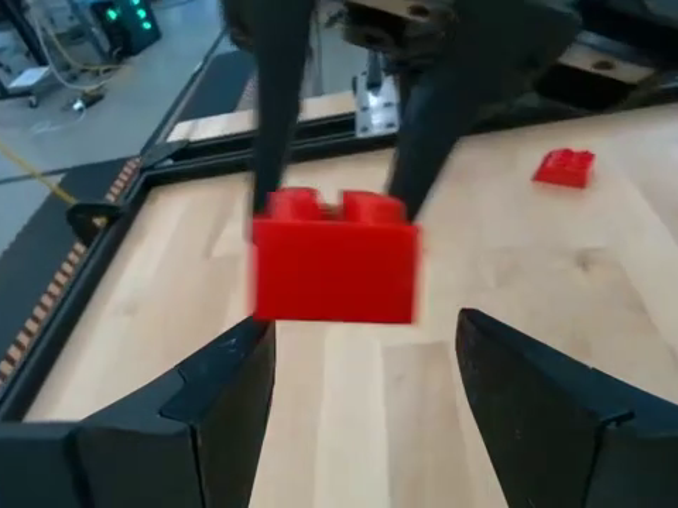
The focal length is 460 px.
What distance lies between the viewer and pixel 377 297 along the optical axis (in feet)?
0.323

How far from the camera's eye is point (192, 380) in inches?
2.76

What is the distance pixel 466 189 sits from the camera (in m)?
0.469

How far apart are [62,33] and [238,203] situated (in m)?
4.707

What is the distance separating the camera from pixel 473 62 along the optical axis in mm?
128

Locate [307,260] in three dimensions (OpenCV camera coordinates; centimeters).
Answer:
(-0.7, 0.1, 9.7)

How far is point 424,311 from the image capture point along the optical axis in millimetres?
369

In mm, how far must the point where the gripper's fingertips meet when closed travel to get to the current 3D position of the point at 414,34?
98

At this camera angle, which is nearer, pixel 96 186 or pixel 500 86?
pixel 500 86

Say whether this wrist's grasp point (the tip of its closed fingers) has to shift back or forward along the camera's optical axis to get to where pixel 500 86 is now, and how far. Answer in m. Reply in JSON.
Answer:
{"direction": "forward", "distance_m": 0.021}

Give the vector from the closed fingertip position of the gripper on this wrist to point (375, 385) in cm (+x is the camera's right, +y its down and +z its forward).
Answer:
(1.9, 7.5, 22.0)

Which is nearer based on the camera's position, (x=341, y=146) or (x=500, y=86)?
(x=500, y=86)

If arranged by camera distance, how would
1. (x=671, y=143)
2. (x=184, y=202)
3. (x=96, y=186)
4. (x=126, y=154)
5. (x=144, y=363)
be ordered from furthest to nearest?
(x=126, y=154)
(x=96, y=186)
(x=184, y=202)
(x=671, y=143)
(x=144, y=363)

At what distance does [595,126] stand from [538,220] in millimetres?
172

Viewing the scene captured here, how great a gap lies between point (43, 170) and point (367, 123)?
2950 millimetres

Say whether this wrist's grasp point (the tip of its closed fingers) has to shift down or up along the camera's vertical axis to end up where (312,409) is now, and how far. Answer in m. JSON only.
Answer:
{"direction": "down", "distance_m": 0.091}

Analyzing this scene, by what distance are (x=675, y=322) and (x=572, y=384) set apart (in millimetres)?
319

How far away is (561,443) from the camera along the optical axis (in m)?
0.068

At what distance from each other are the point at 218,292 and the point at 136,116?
3.117 metres

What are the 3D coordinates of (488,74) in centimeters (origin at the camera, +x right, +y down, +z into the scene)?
(4.2, -5.0, 12.9)

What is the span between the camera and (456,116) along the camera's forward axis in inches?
5.23

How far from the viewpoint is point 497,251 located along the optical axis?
0.399 metres

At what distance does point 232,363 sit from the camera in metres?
0.076

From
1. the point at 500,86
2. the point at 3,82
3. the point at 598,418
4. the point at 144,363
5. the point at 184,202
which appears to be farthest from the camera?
the point at 3,82

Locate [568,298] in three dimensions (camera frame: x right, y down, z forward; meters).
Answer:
(0.174, 0.034, 0.351)

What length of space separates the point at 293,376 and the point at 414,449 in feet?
0.349

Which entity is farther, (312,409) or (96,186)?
(96,186)
